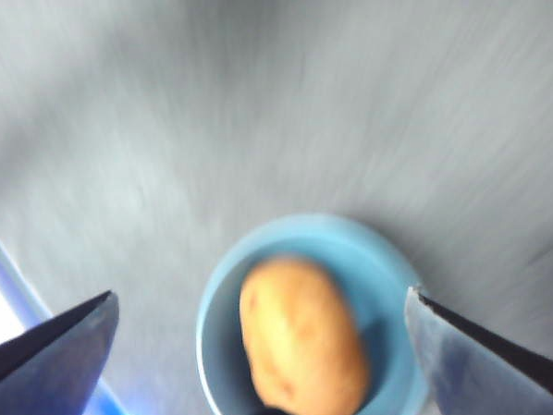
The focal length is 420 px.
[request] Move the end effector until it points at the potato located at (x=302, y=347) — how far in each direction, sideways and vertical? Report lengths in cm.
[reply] right: 1.7, down: 6.5
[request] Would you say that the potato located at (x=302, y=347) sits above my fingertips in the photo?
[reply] no
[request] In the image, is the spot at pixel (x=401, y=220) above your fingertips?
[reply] yes
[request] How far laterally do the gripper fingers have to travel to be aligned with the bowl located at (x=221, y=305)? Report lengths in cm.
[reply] left: 2.7
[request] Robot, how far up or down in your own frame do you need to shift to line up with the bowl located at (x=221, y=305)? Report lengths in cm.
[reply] down: 5.9
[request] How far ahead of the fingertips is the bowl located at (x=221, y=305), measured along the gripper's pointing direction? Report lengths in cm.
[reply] 8.9
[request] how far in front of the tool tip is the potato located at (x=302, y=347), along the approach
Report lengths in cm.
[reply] 6.0
